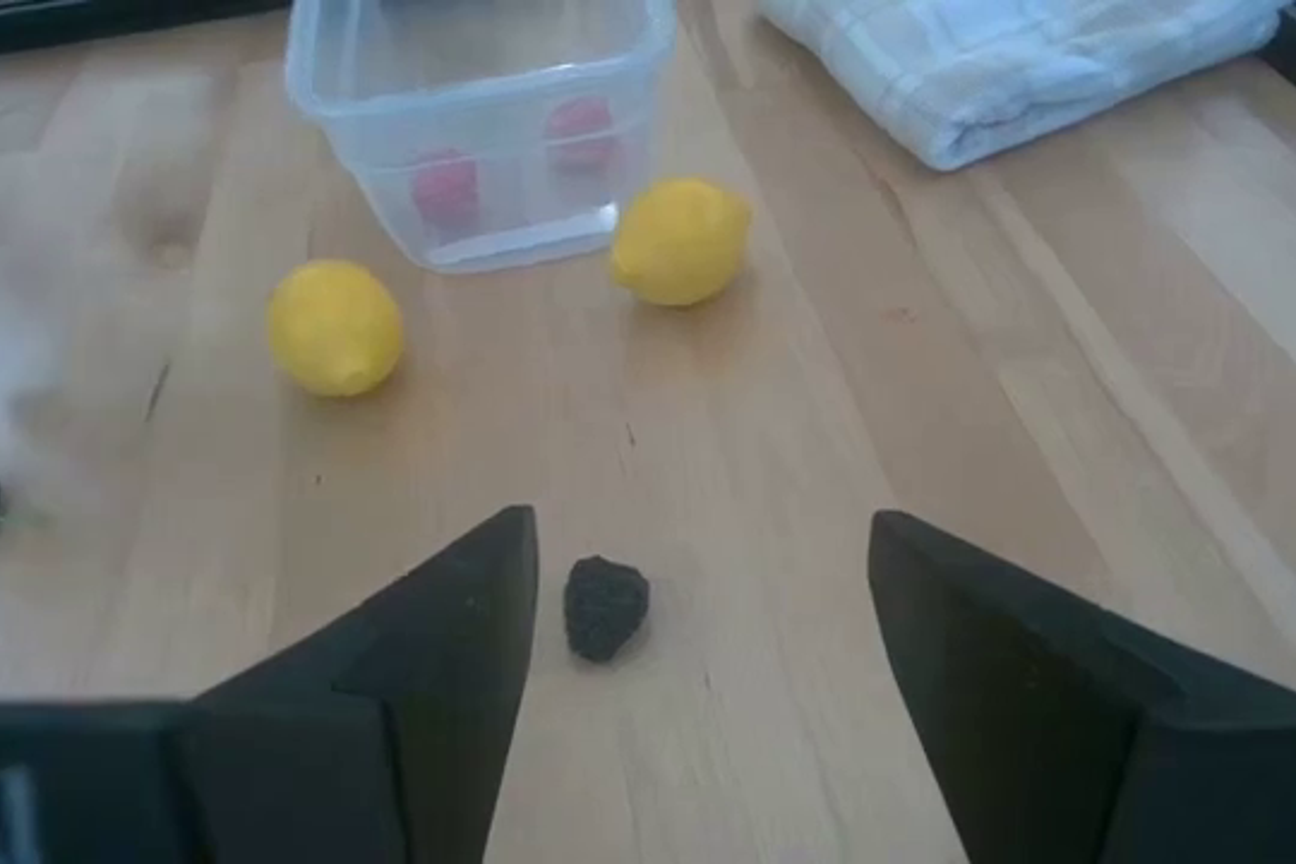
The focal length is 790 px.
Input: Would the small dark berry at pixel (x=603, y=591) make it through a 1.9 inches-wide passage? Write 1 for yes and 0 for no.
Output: 1
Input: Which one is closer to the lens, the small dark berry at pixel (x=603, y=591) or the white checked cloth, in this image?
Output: the small dark berry
